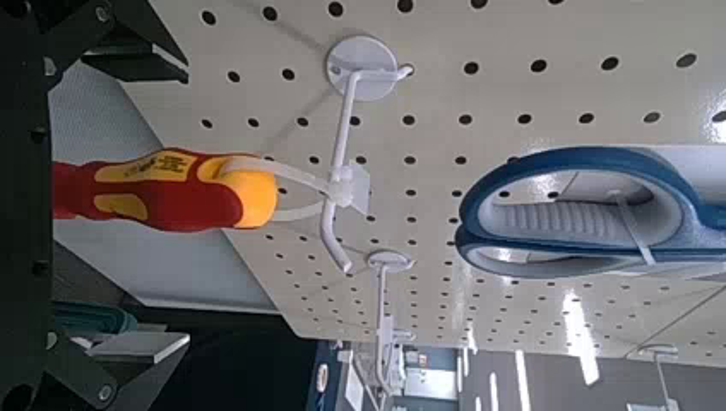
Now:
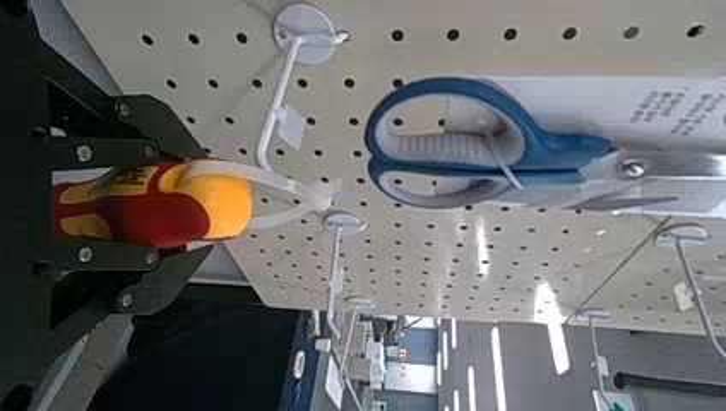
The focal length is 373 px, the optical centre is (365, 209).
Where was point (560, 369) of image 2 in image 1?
[589, 382]
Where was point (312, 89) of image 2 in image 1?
[365, 127]
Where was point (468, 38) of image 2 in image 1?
[556, 69]
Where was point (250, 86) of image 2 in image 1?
[295, 125]
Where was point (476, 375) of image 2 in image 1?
[501, 385]
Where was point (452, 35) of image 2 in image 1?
[538, 66]
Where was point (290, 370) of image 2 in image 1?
[313, 384]
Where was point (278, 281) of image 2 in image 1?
[311, 314]
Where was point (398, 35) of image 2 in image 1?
[472, 68]
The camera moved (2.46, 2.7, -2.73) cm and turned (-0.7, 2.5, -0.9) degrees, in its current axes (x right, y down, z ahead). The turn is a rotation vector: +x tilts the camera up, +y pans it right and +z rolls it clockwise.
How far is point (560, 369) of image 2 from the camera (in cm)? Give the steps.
Match in image 1: (589, 382)
Lens distortion: small
Corrected for the turn = (589, 382) rotated by (0.7, -2.5, 0.9) degrees = (564, 376)
Parallax in y = 376 - 369 = 7 px, too small to triangulate
Depth by eye ≈ 273.4 cm
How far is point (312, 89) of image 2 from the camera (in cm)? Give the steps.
Match in image 1: (365, 127)
Lens distortion: small
Corrected for the turn = (365, 127) rotated by (0.7, -2.5, 0.9) degrees = (350, 122)
Parallax in x = 350 - 312 = 38 px
Pixels from centre = 350 - 365 = -15 px
Depth = (focal length × move right - pixels from centre × move ahead) / parallax = (373 × 2.46 - (-15) × (-2.73)) / 38 = (917.58 - 40.95) / 38 = 876.63 / 38 = 23.1 cm
